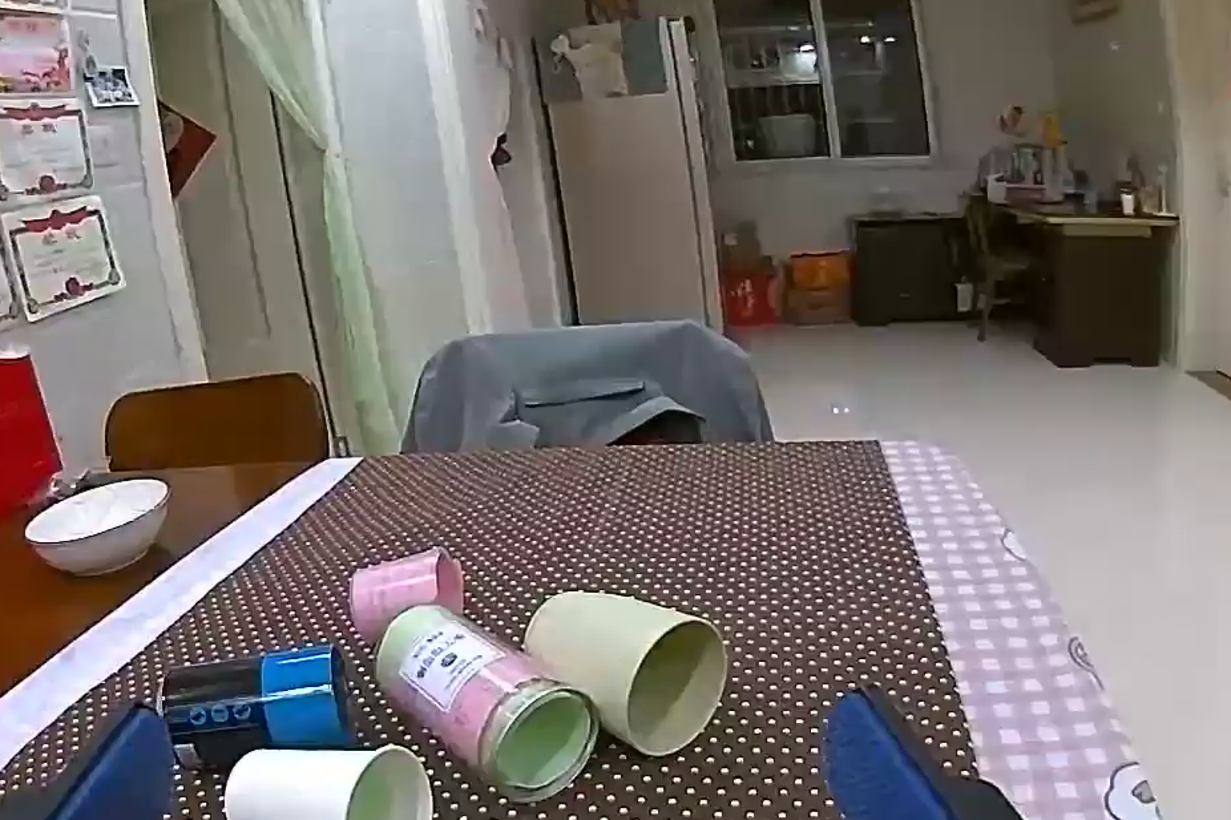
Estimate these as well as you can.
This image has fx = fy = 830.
If the black-and-blue cup @ [259, 693] were exchanged with the pale green cup @ [633, 665], would the black-and-blue cup @ [259, 693] have to travel leftward in the camera's view?
A: no
B: yes
A: no
For a person standing where the camera is and facing the same way, which hand, right or left, is farther from the black-and-blue cup @ [259, 693]?
A: left
B: right
B: right
If the box drawn around the pale green cup @ [633, 665] is expanded until it covers the white paper cup @ [336, 814] too, which vertical edge of the box stays where it was, the left or right one?
A: right
B: left
A: right
